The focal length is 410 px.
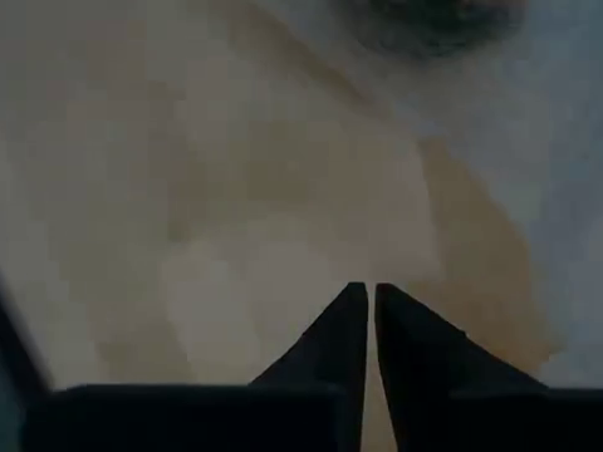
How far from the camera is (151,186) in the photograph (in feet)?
0.750

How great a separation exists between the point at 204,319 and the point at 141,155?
10.1 cm

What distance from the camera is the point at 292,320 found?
0.254 metres

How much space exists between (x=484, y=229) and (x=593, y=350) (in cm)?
13.9

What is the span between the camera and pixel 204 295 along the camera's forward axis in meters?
0.244

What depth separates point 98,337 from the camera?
0.792ft

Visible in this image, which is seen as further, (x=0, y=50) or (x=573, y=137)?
(x=573, y=137)

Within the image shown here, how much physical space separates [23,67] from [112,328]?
14.4 cm

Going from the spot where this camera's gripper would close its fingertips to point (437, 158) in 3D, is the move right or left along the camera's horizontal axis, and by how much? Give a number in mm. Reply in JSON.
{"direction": "right", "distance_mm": 66}

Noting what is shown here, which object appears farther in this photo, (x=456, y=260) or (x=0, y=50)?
(x=456, y=260)

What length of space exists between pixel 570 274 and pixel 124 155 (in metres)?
0.299

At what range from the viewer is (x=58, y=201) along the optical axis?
0.737ft

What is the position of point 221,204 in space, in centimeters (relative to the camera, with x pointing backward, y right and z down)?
(-23.5, -4.5, -1.2)

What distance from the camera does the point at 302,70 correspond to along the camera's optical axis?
0.742 feet

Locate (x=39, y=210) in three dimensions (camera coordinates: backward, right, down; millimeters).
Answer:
(-224, -139, -8)

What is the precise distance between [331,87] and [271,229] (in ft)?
0.289

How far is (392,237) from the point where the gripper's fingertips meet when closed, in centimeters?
14.9

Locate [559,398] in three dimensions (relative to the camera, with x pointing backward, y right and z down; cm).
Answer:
(-3.3, 2.2, 1.5)

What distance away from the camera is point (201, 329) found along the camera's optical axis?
248 millimetres

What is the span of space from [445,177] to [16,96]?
9.36 inches

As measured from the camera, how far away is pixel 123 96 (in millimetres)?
218

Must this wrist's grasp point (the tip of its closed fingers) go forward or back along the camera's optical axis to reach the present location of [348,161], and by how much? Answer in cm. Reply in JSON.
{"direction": "forward", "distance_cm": 13.1}

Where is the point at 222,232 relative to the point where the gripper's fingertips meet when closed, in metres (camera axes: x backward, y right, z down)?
(-0.130, -0.063, -0.015)

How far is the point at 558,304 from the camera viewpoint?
27.7 centimetres

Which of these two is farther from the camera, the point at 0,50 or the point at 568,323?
the point at 568,323
